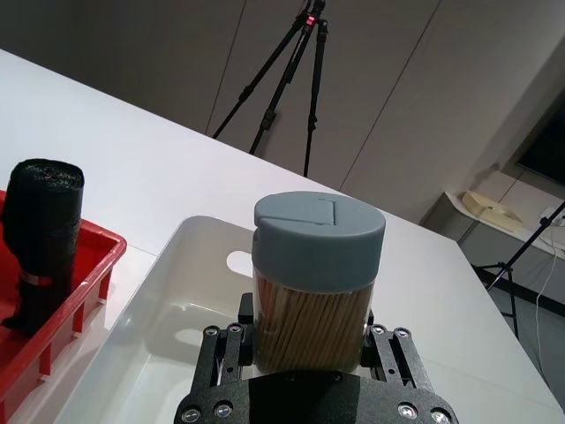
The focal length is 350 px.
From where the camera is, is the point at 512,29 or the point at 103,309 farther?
the point at 512,29

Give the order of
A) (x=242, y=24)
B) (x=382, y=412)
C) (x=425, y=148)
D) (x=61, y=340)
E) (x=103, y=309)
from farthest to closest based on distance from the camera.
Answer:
(x=425, y=148), (x=242, y=24), (x=103, y=309), (x=61, y=340), (x=382, y=412)

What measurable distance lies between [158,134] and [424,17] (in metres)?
2.175

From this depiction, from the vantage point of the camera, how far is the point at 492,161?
8.587ft

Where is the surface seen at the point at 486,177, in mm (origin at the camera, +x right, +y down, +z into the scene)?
(1579, -291, 2681)

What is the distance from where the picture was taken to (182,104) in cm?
248.6

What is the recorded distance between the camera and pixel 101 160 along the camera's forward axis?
25.78 inches

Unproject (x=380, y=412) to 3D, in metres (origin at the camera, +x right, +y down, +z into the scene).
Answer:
(0.030, 0.061, 0.107)

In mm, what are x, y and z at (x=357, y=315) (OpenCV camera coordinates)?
(29, 40, 138)

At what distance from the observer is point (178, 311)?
414mm

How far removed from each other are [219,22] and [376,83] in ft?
3.808

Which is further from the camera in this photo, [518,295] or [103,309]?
[518,295]

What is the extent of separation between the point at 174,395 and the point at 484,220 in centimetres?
254.7

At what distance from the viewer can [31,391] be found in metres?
0.285

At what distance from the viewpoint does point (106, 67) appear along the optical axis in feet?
7.874

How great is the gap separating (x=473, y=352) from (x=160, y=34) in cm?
243.7

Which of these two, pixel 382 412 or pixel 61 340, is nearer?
pixel 382 412

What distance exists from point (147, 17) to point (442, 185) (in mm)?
2434

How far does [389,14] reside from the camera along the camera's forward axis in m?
2.280

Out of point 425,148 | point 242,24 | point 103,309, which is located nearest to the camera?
point 103,309

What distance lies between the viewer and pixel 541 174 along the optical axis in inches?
98.75

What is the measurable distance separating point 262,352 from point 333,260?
0.053m

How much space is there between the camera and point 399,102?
2.552 metres
